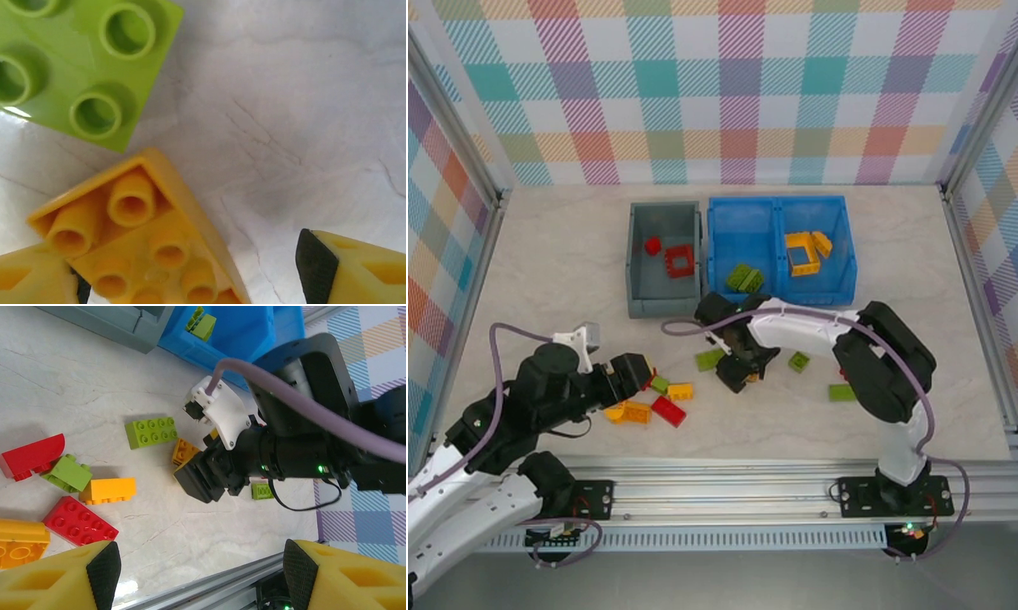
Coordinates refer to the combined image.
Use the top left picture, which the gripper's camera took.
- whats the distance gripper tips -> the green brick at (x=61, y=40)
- 7.1 centimeters
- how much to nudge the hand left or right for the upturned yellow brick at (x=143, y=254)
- Left by 1.3 centimeters
